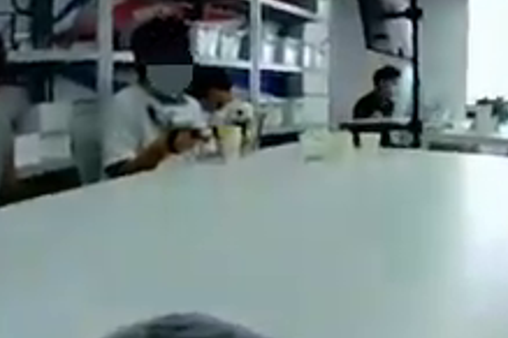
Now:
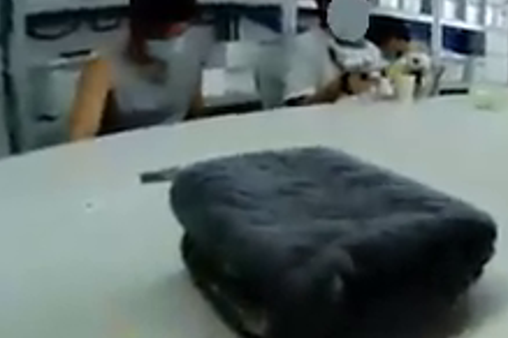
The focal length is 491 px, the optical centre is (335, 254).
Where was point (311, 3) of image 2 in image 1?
[129, 56]
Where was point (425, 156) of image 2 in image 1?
[282, 243]
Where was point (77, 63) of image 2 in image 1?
out of view
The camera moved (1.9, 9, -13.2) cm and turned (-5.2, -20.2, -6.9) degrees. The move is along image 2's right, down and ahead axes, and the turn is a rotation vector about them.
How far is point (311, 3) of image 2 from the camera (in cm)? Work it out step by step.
Same point in image 1: (129, 56)
Lens distortion: too large to triangulate
Depth ≈ 297.2 cm
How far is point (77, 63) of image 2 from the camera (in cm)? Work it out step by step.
Same point in image 1: out of view, so can't triangulate
Depth ≈ 192.8 cm
